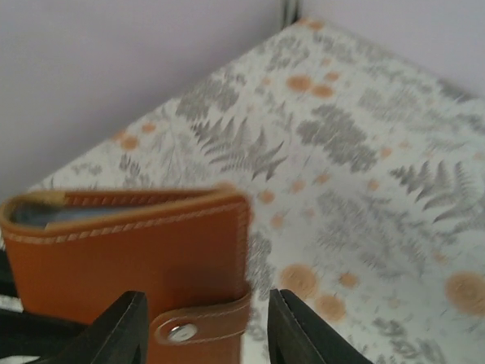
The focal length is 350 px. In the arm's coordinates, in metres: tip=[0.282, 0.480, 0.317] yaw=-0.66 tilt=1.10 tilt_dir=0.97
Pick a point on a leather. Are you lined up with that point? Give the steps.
Leather: at (163, 248)
Where the gripper would land, going straight down: (228, 349)
Error right in the picture: about -0.014 m
Error up in the picture: about 0.018 m
Picture right, in the arm's axes = (cos(yaw), sin(yaw)) = (cos(-0.66), sin(-0.66)) = (0.790, -0.613)
Picture up, in the arm's axes = (-sin(yaw), cos(yaw)) = (0.613, 0.790)
Move = error right * picture right + error up * picture up = -0.014 * (0.790, -0.613) + 0.018 * (0.613, 0.790) = (0.000, 0.023) m
New position = tip + move = (0.282, 0.480) + (0.000, 0.023) = (0.282, 0.503) m
Length of the move = sqrt(0.000^2 + 0.023^2) = 0.023 m
Lined up (within 0.02 m)? 0.023 >= 0.02, so no
